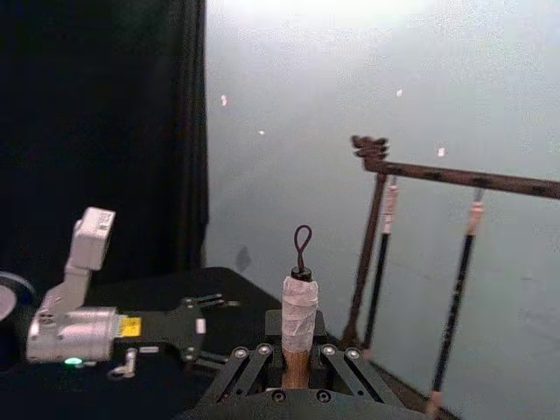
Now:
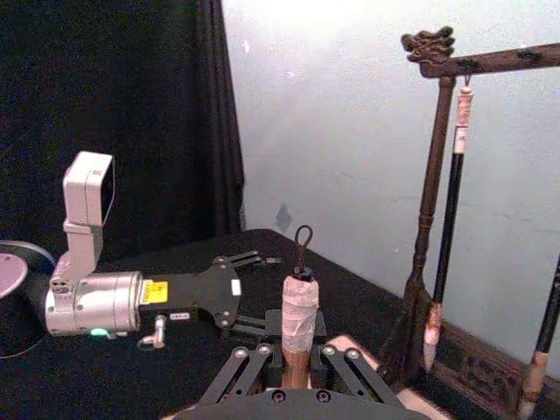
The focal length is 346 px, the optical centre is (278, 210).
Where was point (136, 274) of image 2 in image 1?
[114, 310]
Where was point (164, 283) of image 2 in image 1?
[138, 319]
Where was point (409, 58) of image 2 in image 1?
[355, 153]
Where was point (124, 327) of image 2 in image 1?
[97, 357]
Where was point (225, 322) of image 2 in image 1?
[189, 356]
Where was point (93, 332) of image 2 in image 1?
[68, 360]
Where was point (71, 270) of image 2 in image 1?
[60, 304]
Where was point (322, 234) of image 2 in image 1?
[277, 278]
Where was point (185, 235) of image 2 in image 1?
[145, 268]
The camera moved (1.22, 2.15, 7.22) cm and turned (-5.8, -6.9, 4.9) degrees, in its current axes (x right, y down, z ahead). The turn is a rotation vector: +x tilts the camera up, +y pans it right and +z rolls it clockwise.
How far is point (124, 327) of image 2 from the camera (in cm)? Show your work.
Match in image 1: (97, 357)
Lens distortion: small
With the camera's turn undone = (97, 357) rotated by (5.8, 6.9, -4.9) degrees = (163, 323)
Shift in x = 163 − 124 = 39 px
Pixels from centre = 163 − 278 = -115 px
Depth = (focal length × move right − pixels from centre × move ahead) / shift = (346 × 1.22 − (-115) × 7.22) / 39 = (422.12 − (-830.3)) / 39 = 1252.42 / 39 = 32.1 cm
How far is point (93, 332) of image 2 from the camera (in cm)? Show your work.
Match in image 1: (68, 360)
Lens distortion: small
With the camera's turn undone = (68, 360) rotated by (5.8, 6.9, -4.9) degrees = (138, 326)
Shift in x = 138 − 93 = 45 px
Pixels from centre = 138 − 278 = -140 px
Depth = (focal length × move right − pixels from centre × move ahead) / shift = (346 × 1.22 − (-140) × 7.22) / 45 = (422.12 − (-1010.8)) / 45 = 1432.92 / 45 = 31.8 cm
